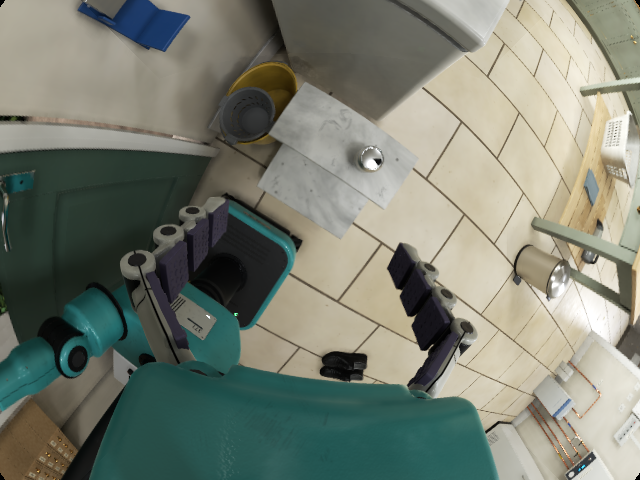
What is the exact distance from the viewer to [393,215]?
46.34 inches

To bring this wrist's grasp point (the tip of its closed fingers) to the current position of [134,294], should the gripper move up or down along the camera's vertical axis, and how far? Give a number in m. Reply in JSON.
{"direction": "down", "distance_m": 0.021}

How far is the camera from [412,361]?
1450 millimetres

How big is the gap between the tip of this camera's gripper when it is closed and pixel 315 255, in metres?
1.089

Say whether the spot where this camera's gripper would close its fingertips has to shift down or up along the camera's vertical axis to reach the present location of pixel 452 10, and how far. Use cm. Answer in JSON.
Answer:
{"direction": "up", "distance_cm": 38.7}

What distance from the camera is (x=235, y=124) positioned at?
2.845 ft

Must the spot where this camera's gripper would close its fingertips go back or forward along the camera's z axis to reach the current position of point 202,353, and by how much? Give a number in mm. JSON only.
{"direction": "forward", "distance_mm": 329}

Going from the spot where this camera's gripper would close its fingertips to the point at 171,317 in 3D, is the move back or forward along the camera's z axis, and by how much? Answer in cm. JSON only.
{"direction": "back", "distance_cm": 9.1}

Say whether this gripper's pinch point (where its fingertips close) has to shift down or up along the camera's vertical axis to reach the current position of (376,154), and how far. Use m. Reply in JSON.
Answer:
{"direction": "up", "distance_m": 0.198}

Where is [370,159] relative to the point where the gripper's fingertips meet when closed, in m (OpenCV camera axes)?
(0.122, -0.186, 0.376)

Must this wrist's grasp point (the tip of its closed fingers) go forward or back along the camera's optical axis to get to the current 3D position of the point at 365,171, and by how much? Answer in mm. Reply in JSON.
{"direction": "forward", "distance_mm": 402}

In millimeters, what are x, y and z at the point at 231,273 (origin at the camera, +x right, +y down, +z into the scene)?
(-353, 134, 903)

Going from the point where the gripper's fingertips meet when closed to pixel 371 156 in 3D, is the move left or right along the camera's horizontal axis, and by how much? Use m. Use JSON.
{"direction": "right", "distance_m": 0.124}

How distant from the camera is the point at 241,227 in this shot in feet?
3.127

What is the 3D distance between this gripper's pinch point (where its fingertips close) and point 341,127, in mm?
557

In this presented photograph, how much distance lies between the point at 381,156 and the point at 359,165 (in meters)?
0.057

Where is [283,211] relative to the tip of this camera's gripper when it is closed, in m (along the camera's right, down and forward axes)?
(-0.178, -0.140, 1.025)

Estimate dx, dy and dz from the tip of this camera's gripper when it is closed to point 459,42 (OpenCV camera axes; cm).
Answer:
(26.1, -36.2, 12.8)

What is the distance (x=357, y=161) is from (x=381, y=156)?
59 mm

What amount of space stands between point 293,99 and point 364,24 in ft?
0.943
